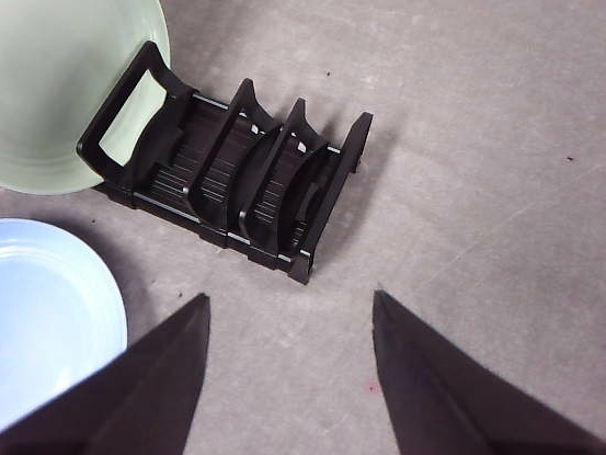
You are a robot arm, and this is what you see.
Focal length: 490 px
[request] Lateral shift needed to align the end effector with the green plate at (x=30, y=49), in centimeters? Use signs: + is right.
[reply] -18
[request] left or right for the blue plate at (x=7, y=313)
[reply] left
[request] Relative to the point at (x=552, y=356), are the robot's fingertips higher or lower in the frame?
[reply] higher
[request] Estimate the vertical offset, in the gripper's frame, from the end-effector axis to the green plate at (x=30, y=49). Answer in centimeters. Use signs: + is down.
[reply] -4
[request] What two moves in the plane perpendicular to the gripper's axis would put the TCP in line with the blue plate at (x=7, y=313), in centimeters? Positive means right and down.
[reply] -21, 15
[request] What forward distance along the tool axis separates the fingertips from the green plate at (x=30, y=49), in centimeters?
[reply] 25
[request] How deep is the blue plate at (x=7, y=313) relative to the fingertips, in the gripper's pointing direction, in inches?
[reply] 8
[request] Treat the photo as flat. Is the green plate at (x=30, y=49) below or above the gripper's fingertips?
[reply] above
